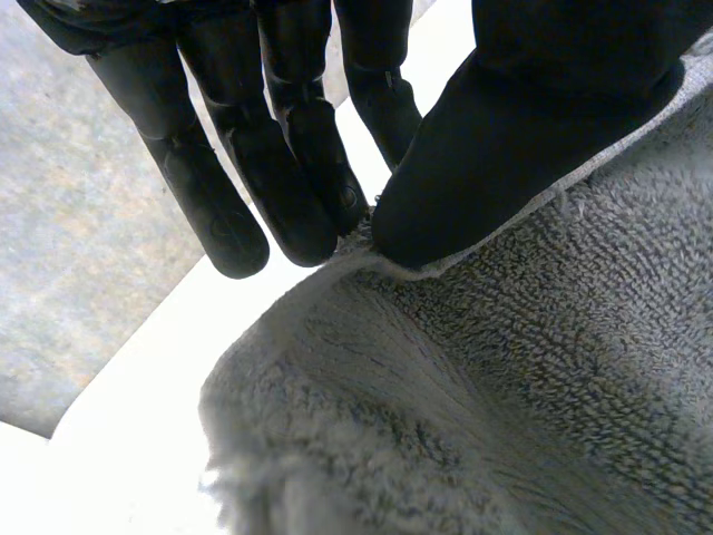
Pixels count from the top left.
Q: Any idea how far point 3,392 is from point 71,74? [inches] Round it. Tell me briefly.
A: The 3D distance between point 3,392 and point 71,74 comes to 16 inches.
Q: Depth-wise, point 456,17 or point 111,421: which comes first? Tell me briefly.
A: Measured from the camera, the closer of point 456,17 and point 111,421 is point 111,421.
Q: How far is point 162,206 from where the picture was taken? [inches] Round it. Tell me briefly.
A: Point 162,206 is at a depth of 23 inches.
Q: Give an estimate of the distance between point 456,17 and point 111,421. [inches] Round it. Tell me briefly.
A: The distance separating point 456,17 and point 111,421 is roughly 27 inches.
